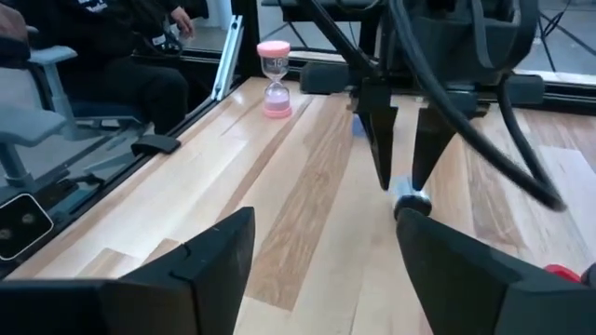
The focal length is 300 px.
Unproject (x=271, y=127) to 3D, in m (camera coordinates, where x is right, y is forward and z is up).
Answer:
(-0.037, 0.427, 0.057)

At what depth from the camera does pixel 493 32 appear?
0.162 m

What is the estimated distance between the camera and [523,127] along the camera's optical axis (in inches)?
16.27

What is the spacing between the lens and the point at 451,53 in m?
0.174

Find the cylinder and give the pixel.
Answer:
[412, 202]

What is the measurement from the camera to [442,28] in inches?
6.61

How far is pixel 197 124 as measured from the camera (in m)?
0.440

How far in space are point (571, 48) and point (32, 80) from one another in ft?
14.072

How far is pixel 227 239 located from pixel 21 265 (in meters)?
0.284

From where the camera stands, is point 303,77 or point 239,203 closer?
point 303,77

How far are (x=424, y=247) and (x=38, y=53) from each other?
1.302m

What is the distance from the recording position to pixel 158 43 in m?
0.627

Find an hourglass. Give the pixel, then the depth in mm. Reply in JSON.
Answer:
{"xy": [275, 80], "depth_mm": 430}

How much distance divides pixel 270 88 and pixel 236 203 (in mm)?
203

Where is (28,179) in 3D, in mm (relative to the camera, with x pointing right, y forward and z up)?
(-650, 722, -26)

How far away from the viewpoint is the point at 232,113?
0.462 meters

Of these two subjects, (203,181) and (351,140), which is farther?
(351,140)

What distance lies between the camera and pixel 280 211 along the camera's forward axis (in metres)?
0.297
